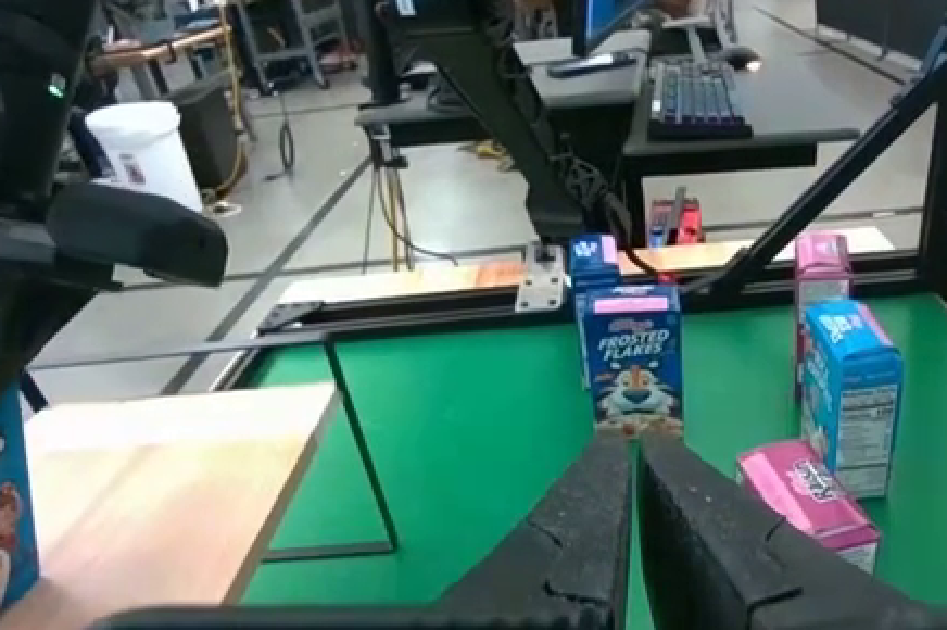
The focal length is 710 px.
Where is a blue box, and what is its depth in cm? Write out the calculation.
Location: (633, 318)
Edge pixels: (589, 360), (680, 360)
Size in pixels = 680 − 589 = 91 px
Real size ≈ 7.0 cm
Distance = focal length × real size ÷ size in pixels = 710 × 7.0 ÷ 91 = 54.6 cm
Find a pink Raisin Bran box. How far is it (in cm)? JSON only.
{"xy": [819, 246], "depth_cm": 56.1}
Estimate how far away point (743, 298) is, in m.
0.737
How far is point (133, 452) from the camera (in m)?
0.388
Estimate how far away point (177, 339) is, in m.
2.647
